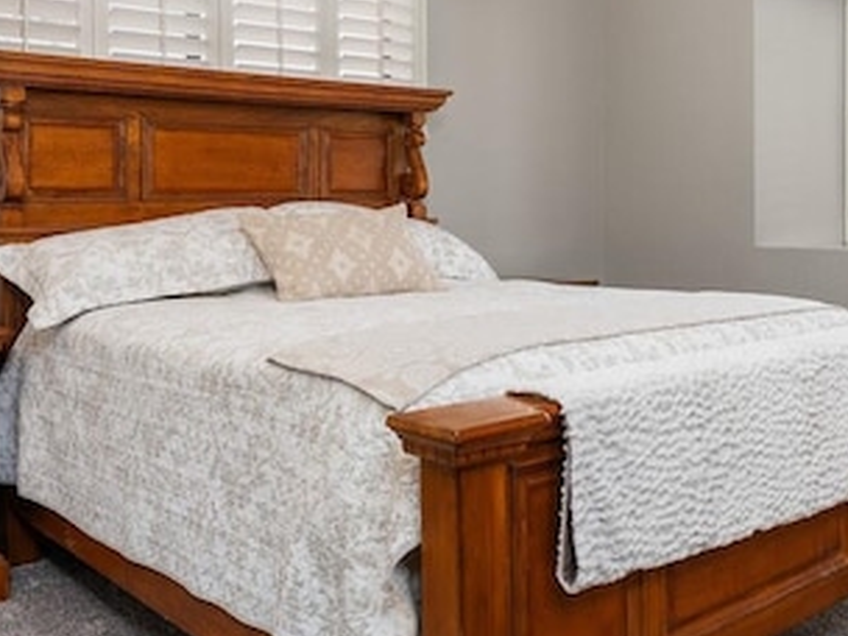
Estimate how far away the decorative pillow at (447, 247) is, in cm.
361.9
